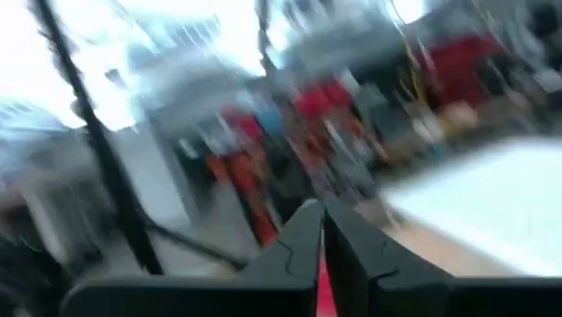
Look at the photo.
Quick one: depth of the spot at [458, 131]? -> Its depth is about 2959 mm.
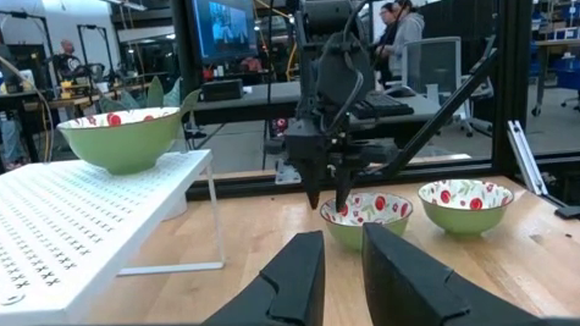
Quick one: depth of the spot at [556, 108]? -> Its depth is about 4131 mm.
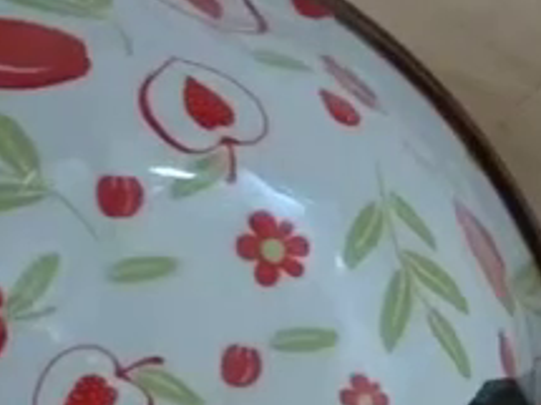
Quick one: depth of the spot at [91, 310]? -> Its depth is about 143 mm.
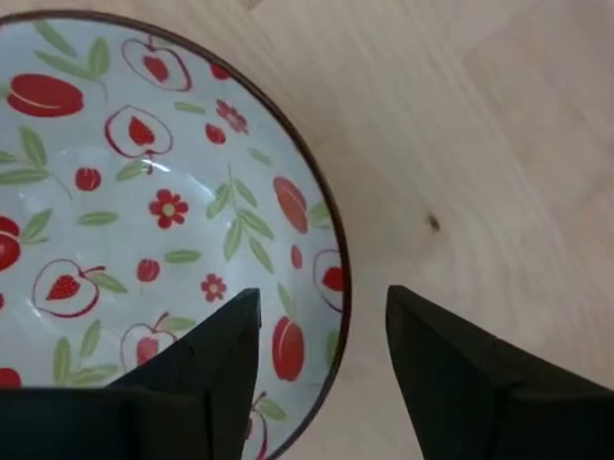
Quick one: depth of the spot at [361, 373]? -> Its depth is about 158 mm.
